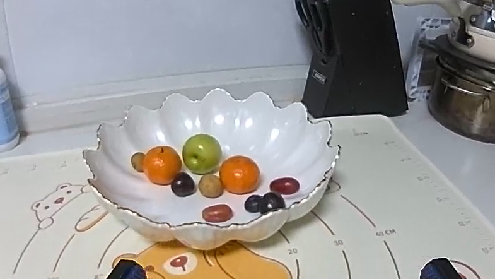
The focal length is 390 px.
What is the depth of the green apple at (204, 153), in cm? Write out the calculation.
Physical size ≈ 4.7 cm
Edge pixels: (182, 153), (221, 153)
Apparent size = 221 − 182 = 39 px
Depth = focal length × physical size / apparent size = 390 × 4.7 / 39 = 47.0 cm
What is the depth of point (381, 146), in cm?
56.9
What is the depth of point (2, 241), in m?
0.35
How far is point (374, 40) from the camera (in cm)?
56.6
